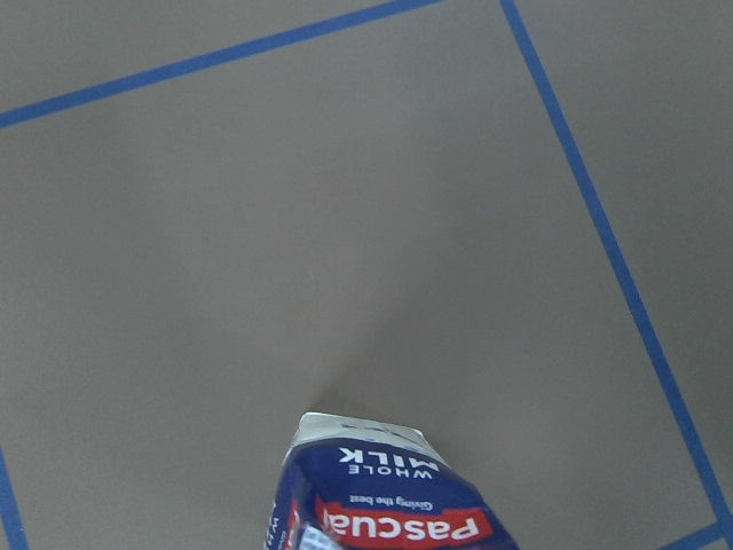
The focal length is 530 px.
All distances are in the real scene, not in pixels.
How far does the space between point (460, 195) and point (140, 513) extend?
0.906 ft

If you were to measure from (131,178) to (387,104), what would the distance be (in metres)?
0.17

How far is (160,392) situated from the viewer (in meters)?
0.32

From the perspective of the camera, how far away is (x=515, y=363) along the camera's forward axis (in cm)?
33.9

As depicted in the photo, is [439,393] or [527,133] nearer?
[439,393]

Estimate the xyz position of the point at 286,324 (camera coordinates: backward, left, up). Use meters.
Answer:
(-0.331, 0.050, -0.029)

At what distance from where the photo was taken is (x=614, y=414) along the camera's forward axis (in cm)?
34.0

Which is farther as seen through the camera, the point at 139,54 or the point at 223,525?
the point at 139,54

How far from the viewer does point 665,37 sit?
1.247 feet

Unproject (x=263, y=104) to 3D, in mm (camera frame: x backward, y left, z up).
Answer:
(-349, 68, 114)

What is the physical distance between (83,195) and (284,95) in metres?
0.14

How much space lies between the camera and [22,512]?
1.000 ft

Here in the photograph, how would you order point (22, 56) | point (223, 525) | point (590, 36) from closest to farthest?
1. point (223, 525)
2. point (22, 56)
3. point (590, 36)

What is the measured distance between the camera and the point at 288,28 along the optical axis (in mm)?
358

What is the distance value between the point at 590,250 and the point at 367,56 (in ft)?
0.65

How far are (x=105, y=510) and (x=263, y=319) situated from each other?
142 mm

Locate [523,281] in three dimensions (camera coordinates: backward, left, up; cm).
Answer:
(-34.7, -10.2, -0.2)

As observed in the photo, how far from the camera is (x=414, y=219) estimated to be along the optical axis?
1.137 feet

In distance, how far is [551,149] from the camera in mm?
361

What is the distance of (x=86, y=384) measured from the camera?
317 mm

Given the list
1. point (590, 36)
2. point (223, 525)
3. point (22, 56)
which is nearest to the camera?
point (223, 525)

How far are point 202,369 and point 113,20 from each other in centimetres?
23.7
